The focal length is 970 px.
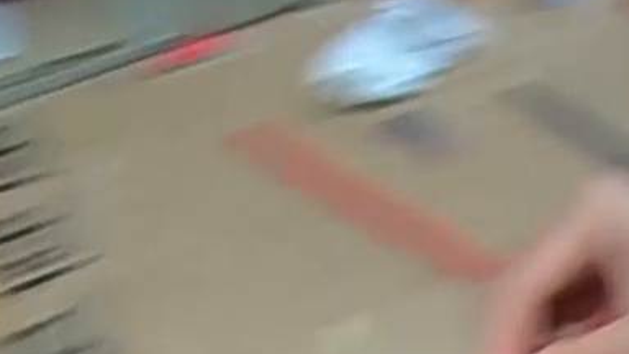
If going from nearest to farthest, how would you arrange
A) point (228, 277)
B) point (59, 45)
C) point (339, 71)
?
point (228, 277), point (339, 71), point (59, 45)

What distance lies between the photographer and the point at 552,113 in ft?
1.668

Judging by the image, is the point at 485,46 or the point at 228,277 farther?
the point at 485,46

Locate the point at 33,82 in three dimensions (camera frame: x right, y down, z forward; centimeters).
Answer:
(-14.7, -4.9, 52.1)

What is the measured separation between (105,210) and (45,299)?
2.03 inches

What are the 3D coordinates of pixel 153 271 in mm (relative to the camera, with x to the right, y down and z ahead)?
(-75, 44, 455)

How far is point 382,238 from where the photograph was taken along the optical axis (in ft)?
1.543

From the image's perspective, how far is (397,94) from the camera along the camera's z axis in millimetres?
510

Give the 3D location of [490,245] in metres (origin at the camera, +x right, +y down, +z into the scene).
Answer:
(0.085, 0.033, 0.462)

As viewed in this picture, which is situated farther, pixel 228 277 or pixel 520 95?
pixel 520 95

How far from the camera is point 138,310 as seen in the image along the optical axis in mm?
444

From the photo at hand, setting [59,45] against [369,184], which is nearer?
[369,184]

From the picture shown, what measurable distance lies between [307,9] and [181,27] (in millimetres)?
88

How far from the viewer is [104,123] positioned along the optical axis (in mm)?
503

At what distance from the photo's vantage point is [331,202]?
1.583 feet

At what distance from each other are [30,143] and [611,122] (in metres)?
0.300

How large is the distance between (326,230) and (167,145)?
0.092 m

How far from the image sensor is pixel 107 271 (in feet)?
1.499

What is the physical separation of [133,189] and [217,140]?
4.8cm

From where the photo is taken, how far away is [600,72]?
0.515m

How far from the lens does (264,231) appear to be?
0.467m

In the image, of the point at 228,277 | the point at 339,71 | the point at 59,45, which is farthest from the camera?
the point at 59,45

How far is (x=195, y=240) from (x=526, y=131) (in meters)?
0.179
